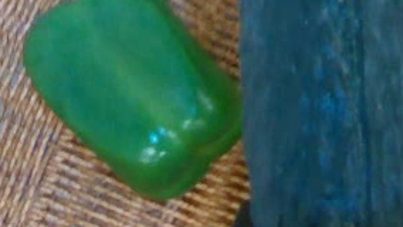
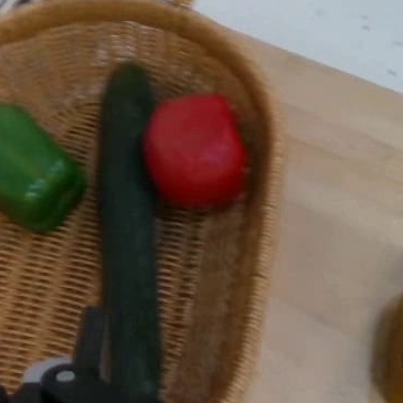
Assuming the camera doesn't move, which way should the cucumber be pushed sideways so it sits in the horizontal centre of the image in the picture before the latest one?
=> left
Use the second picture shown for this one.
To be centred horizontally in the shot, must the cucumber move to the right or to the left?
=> right
